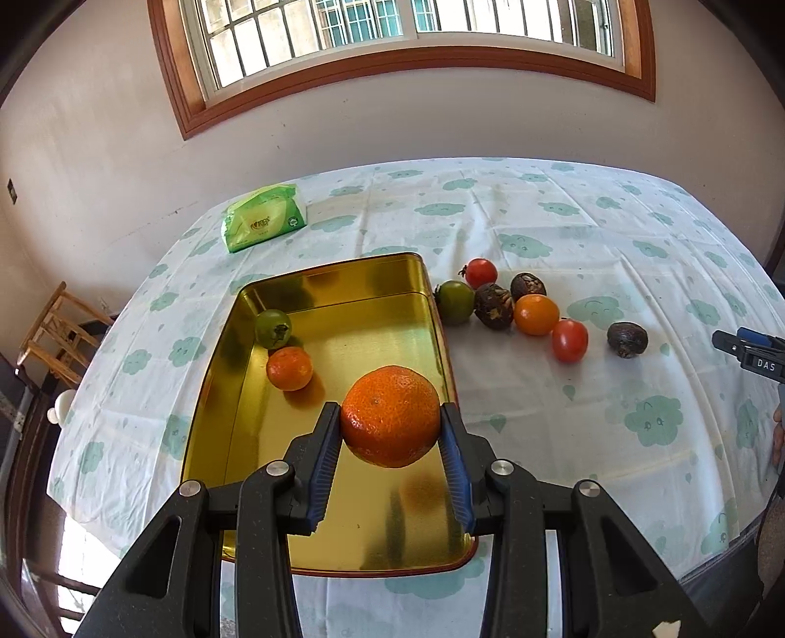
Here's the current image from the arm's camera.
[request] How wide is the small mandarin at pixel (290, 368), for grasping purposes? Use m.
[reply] about 0.037 m
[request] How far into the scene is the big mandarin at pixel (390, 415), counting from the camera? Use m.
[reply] about 0.101 m
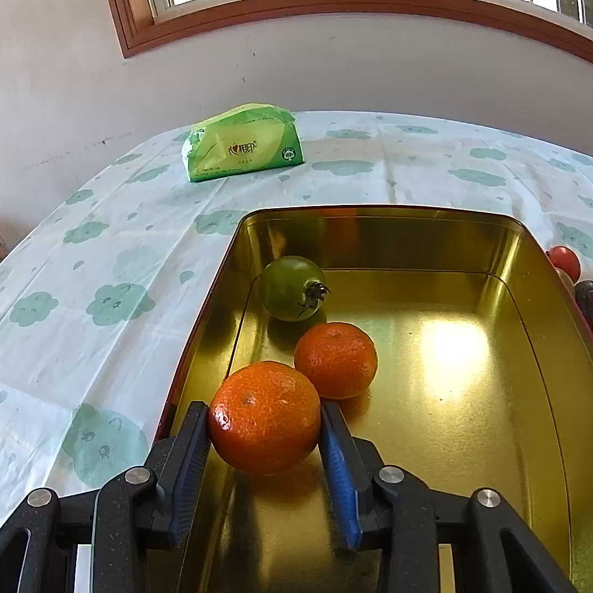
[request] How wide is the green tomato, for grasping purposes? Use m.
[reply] about 0.035 m
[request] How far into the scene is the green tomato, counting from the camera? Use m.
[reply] about 0.174 m
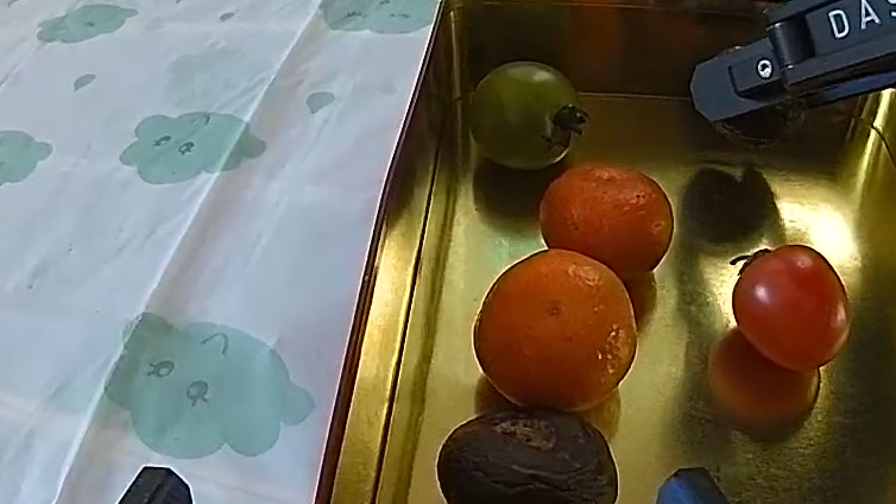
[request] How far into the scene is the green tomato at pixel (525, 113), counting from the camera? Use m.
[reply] about 0.225 m
